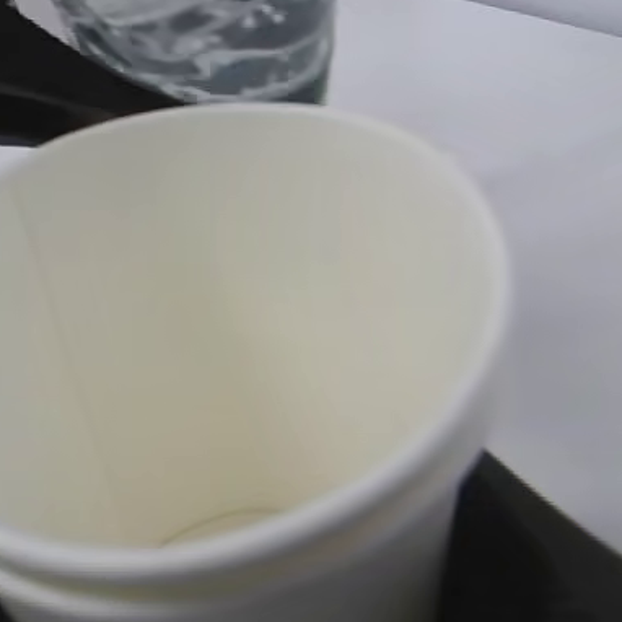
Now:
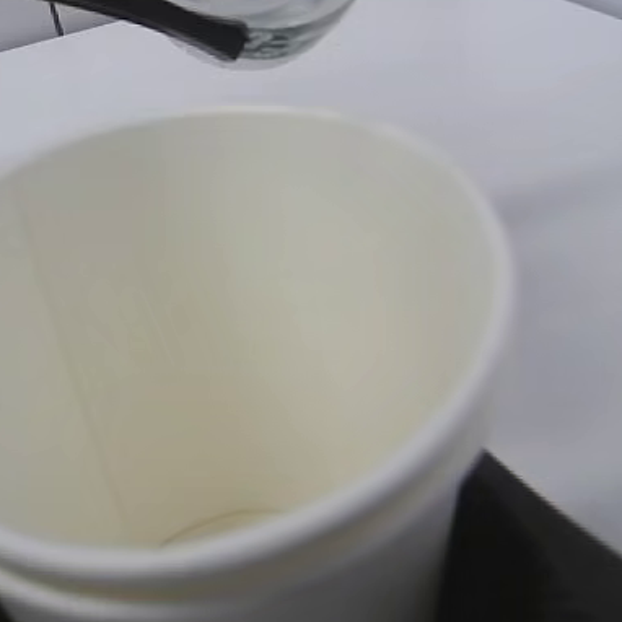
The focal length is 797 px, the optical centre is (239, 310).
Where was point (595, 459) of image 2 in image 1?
[536, 394]
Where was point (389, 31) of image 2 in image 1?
[347, 53]
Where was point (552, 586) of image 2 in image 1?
on the gripper
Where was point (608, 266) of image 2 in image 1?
[547, 235]
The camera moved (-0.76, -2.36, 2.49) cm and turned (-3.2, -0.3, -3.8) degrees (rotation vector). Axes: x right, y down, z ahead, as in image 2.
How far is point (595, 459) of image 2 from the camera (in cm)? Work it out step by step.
In image 1: (536, 394)
Lens distortion: small
With the camera's turn undone = (536, 394) rotated by (3.2, 0.3, 3.8) degrees = (535, 369)
Parallax in y = 369 - 459 = -90 px
Pixels from centre = 369 - 310 = 59 px
Depth = (focal length * move down - pixels from centre * move ahead) / parallax = (797 * (-2.36) - 59 * 2.49) / (-90) = (-1880.92 - 146.91) / (-90) = -2027.83 / (-90) = 22.5 cm
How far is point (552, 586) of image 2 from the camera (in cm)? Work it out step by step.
In image 1: it moves with the camera, so can't triangulate
Depth by eye ~ 7.7 cm
